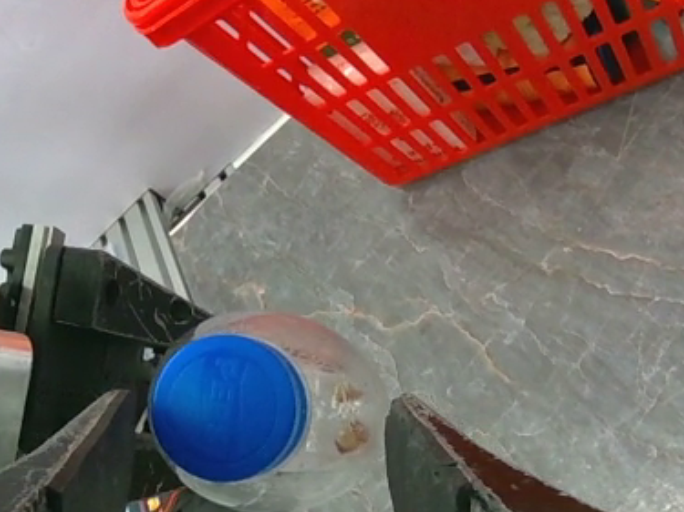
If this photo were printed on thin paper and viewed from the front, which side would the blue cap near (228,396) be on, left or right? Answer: Left
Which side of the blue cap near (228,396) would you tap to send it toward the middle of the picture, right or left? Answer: Left
